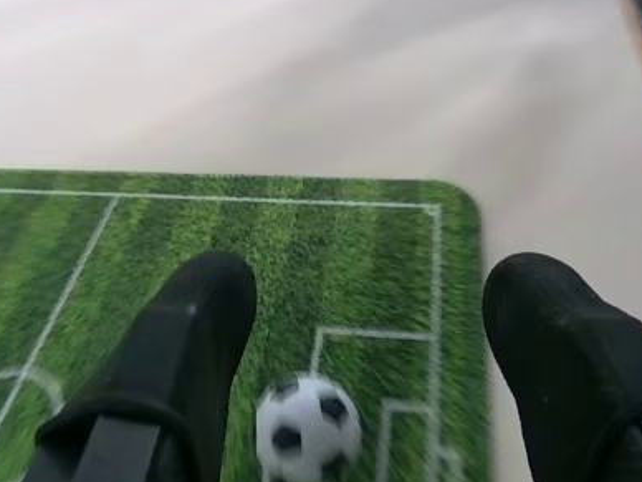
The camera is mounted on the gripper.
In this photo, of the surface at column 391, row 199 and the surface at column 606, row 347, the more distant one is the surface at column 391, row 199.
The surface at column 482, row 63 sits 26.1 centimeters from the camera.
The distance between the lens and the surface at column 527, row 174 is 20.9 centimeters.
From the lens, the surface at column 90, row 154 is about 25.0 centimeters away.
